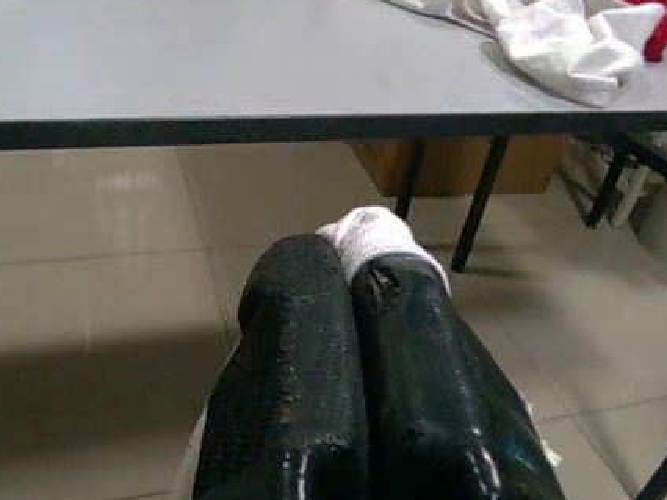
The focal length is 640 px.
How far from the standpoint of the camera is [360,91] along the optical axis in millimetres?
379

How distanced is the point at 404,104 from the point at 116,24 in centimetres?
19.8

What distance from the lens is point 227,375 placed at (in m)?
0.070

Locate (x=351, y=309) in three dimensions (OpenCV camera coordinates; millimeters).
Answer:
(2, 7, 78)

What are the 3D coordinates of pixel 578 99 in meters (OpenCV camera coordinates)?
(0.159, -0.098, 0.419)

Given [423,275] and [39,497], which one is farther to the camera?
[39,497]

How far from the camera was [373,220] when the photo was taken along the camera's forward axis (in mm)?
96

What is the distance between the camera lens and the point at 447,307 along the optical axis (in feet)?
0.253

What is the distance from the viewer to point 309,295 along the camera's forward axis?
0.076 meters

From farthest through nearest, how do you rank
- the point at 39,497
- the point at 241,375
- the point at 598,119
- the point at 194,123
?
1. the point at 39,497
2. the point at 598,119
3. the point at 194,123
4. the point at 241,375

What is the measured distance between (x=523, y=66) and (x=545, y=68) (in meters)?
0.017

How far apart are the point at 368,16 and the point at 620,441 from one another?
3.040ft

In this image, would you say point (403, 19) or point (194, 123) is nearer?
point (194, 123)

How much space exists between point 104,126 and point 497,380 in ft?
0.908

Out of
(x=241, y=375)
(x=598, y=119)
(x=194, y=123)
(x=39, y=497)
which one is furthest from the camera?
(x=39, y=497)

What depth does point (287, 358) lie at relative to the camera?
0.065 metres

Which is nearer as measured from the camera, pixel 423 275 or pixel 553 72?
pixel 423 275

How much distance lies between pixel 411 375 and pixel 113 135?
0.276 metres

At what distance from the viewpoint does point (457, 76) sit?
0.427 m

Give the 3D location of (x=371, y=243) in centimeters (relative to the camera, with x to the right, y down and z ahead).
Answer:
(0.5, -0.1, 8.9)

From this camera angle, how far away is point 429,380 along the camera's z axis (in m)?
0.064

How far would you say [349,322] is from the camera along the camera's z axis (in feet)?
0.242

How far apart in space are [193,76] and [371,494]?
1.090 feet
